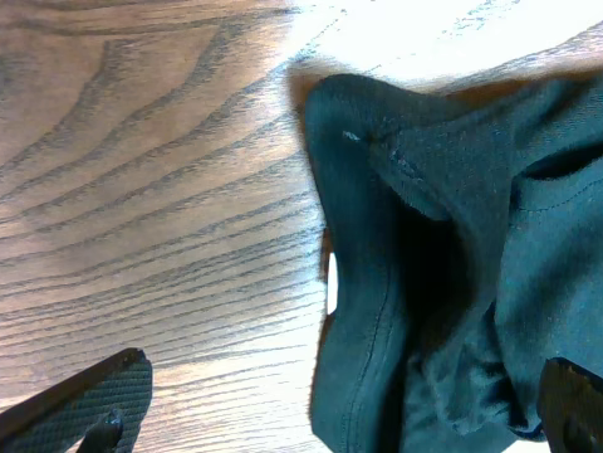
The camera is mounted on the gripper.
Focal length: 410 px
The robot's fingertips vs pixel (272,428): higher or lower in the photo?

The robot's fingertips are higher in the photo.

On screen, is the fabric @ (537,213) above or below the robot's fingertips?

In the picture, the fabric @ (537,213) is above the robot's fingertips.

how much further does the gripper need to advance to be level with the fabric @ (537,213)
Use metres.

0.058 metres ahead.

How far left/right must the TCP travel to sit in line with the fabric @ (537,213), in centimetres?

For the fabric @ (537,213): 6.6 centimetres to the right.

